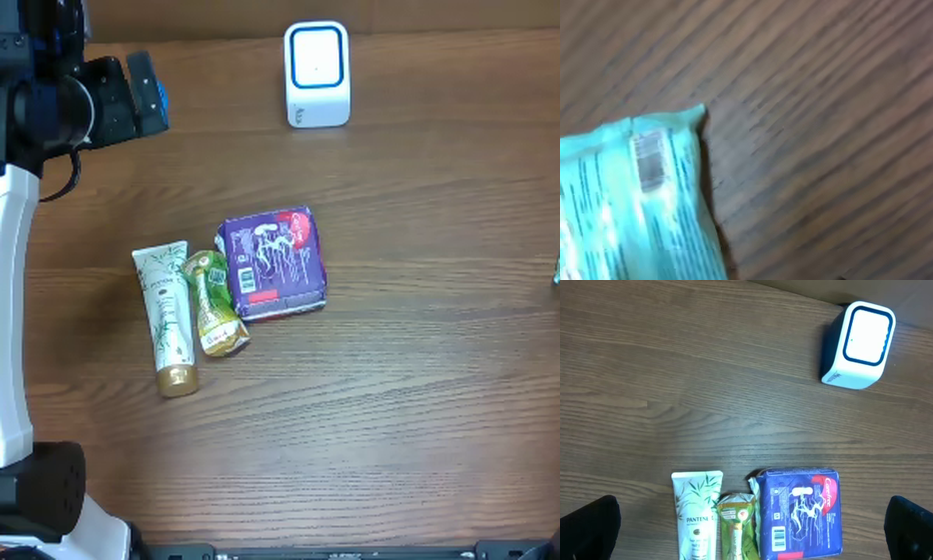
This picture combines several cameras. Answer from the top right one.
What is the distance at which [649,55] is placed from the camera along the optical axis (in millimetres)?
175

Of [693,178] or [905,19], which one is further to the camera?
[905,19]

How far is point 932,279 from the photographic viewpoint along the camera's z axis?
16.0 centimetres

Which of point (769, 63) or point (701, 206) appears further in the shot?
point (769, 63)

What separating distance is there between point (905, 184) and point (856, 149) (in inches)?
0.91

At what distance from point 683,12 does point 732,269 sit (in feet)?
0.397

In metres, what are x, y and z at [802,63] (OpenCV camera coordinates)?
(0.023, -0.033, 0.172)

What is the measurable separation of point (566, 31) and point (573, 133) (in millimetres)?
53

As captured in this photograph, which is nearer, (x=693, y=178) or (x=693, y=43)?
(x=693, y=178)

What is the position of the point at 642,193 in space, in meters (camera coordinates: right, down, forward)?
(-0.041, 0.021, 0.143)

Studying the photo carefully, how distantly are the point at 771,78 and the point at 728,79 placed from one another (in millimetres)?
19

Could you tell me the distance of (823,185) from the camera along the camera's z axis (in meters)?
0.165

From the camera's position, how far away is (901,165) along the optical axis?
0.543ft

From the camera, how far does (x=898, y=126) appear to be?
168 millimetres

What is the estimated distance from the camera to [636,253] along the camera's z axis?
0.464ft

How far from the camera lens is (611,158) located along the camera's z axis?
0.474 feet

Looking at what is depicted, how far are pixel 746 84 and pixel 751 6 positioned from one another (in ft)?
0.119

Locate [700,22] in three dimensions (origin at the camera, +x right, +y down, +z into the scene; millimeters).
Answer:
(-22, -55, 176)

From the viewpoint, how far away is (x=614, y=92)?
6.82 inches

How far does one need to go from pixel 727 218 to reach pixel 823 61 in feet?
0.263

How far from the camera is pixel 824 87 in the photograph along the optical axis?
0.171m
